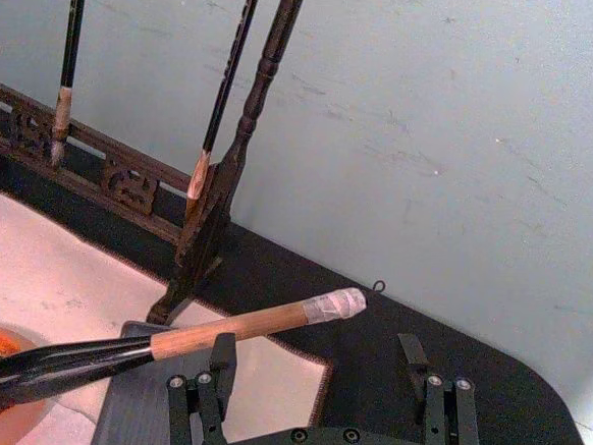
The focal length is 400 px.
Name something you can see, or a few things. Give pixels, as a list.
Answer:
- brush (220, 329)

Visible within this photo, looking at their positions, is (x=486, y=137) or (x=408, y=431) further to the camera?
(x=486, y=137)

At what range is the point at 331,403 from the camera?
308 millimetres

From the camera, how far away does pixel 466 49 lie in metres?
0.362

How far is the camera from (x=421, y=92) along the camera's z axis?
386 millimetres

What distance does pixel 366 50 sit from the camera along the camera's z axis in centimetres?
38.6

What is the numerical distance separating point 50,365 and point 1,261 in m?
0.163

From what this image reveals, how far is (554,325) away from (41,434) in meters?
0.471

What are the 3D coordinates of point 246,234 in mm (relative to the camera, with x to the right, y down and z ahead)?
(-60, 14, 477)

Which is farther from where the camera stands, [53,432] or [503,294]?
[503,294]

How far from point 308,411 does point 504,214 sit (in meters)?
0.276

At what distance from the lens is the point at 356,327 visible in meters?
0.399

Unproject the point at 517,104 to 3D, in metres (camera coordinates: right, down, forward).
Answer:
(0.204, -0.110, 0.367)

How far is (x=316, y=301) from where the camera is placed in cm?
21.8

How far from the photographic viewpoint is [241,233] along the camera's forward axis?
1.556 feet

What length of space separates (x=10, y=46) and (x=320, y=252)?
46.4 cm

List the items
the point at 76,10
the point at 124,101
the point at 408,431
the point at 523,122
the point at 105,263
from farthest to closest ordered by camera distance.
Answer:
1. the point at 124,101
2. the point at 523,122
3. the point at 105,263
4. the point at 408,431
5. the point at 76,10

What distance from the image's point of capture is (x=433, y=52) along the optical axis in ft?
1.216
